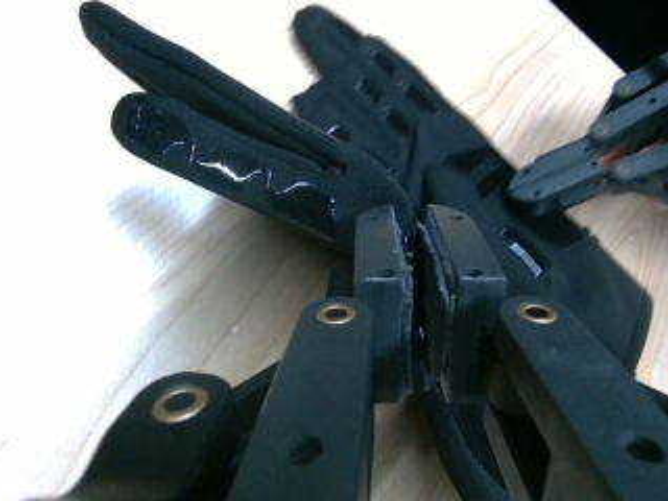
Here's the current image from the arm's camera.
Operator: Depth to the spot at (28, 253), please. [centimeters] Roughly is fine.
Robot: That's 15cm.
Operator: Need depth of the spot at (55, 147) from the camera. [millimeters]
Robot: Looks like 164mm.
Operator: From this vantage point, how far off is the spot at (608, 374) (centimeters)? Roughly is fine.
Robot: It's about 6cm away.
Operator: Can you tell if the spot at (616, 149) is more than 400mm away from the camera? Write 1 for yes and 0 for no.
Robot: 0
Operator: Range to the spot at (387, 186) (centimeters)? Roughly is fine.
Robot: It's about 13cm away.
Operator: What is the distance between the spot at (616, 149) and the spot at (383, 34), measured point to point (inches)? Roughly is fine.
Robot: I'd say 6in.
